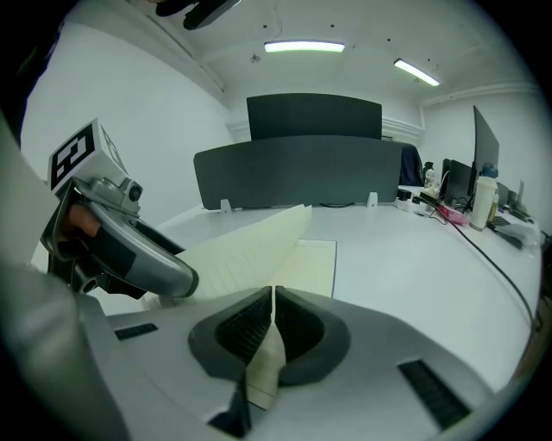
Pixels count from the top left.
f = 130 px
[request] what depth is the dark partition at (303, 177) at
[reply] 17.2in.
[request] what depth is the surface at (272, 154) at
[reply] 16.2in.
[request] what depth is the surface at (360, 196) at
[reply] 17.4in.
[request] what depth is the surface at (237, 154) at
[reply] 16.5in.
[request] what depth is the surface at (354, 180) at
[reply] 16.5in.
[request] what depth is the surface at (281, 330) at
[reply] 3.7in.
